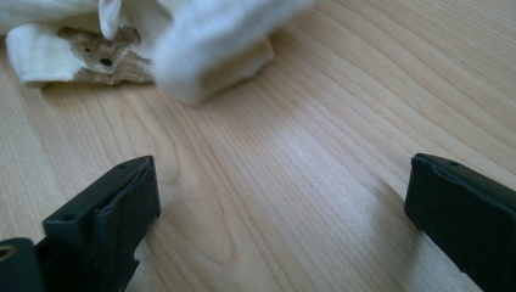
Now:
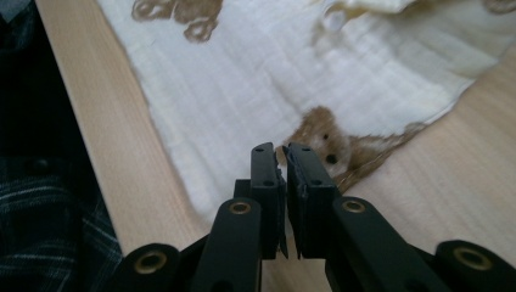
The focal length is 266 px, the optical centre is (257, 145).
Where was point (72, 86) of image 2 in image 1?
out of view
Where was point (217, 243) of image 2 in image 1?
on the gripper
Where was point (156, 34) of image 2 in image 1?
out of view
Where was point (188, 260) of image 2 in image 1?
on the gripper
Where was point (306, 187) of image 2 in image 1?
on the gripper
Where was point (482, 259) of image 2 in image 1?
on the gripper
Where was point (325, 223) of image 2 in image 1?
on the gripper
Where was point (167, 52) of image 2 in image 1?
out of view
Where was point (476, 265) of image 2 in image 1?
on the gripper
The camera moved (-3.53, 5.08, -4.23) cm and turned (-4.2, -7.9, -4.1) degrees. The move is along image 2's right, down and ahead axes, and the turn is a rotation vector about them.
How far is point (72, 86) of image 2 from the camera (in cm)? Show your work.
In image 1: out of view, so can't triangulate
Depth by eye: about 15.7 cm
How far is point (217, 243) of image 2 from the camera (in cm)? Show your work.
In image 1: it moves with the camera, so can't triangulate
Depth by eye: about 5.5 cm
